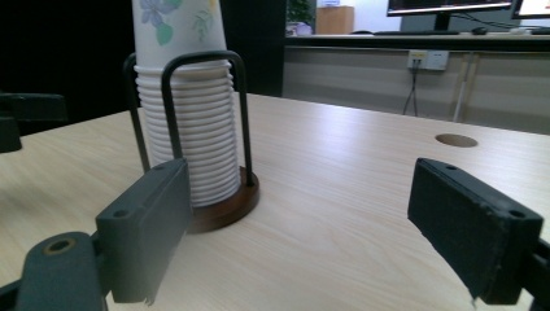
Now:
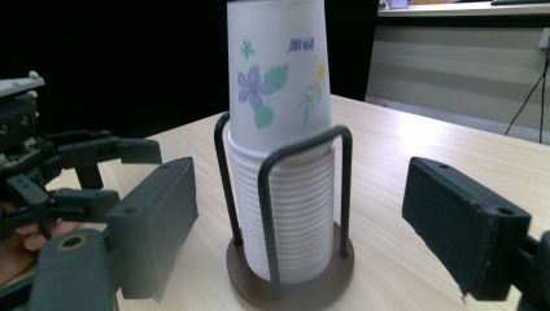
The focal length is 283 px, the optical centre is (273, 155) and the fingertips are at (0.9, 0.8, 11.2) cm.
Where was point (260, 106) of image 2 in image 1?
[160, 24]
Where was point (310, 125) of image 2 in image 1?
[205, 44]
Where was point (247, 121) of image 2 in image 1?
[150, 40]
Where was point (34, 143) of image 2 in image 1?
out of view
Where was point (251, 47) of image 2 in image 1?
out of view
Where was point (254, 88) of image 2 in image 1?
[155, 8]
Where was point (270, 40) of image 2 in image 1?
out of view
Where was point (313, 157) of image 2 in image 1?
[211, 74]
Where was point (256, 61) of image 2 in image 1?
out of view
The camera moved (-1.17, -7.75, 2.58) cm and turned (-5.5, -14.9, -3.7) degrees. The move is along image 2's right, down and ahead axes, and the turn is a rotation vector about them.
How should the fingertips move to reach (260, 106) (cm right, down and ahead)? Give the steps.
Match in image 1: (160, 24)
Lens distortion: small
Without the rotation = (160, 24) rotated by (5.5, 14.9, 3.7) degrees = (245, -6)
Disparity in y = -6 − 106 = -112 px
Pixels from centre = -6 − 155 = -161 px
Depth = (focal length × move down − pixels from centre × move ahead) ÷ disparity = (283 × (-7.75) − (-161) × 2.58) ÷ (-112) = (-2193.25 − (-415.38)) ÷ (-112) = -1777.87 ÷ (-112) = 15.9 cm
Right of the camera = (x − centre x) × depth ÷ focal length = (260 − 273) × 15.9 ÷ 283 = -0.7 cm
Down from the camera = (y − centre y) × depth ÷ focal length = (106 − 155) × 15.9 ÷ 283 = -2.8 cm
From the fingertips = (right, down, depth) − fingertips = (-0.7, -2.8, 15.9) − (0.9, 0.8, 11.2) = (-1.6, -3.6, 4.7) cm
Between the fingers? no
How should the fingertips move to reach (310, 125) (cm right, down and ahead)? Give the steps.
Match in image 1: (205, 44)
Lens distortion: small
Without the rotation = (205, 44) rotated by (5.5, 14.9, 3.7) degrees = (287, 13)
Disparity in y = 13 − 125 = -112 px
Pixels from centre = 13 − 155 = -142 px
Depth = (focal length × move down − pixels from centre × move ahead) ÷ disparity = (283 × (-7.75) − (-142) × 2.58) ÷ (-112) = (-2193.25 − (-366.36)) ÷ (-112) = -1826.89 ÷ (-112) = 16.3 cm
Right of the camera = (x − centre x) × depth ÷ focal length = (310 − 273) × 16.3 ÷ 283 = 2.1 cm
Down from the camera = (y − centre y) × depth ÷ focal length = (125 − 155) × 16.3 ÷ 283 = -1.7 cm
From the fingertips = (right, down, depth) − fingertips = (2.1, -1.7, 16.3) − (0.9, 0.8, 11.2) = (1.2, -2.5, 5.1) cm
Between the fingers? no
